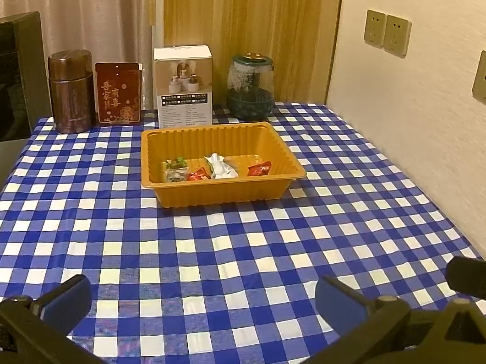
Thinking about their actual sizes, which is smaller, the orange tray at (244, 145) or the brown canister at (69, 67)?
the brown canister
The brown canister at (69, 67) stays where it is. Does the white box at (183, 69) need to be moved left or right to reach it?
left
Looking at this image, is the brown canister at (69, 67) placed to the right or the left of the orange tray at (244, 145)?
left
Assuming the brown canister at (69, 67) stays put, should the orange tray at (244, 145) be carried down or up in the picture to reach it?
up
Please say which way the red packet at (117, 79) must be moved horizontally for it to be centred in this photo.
right
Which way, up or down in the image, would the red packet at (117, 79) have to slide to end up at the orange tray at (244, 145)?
down
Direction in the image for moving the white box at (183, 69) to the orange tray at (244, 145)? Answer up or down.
down
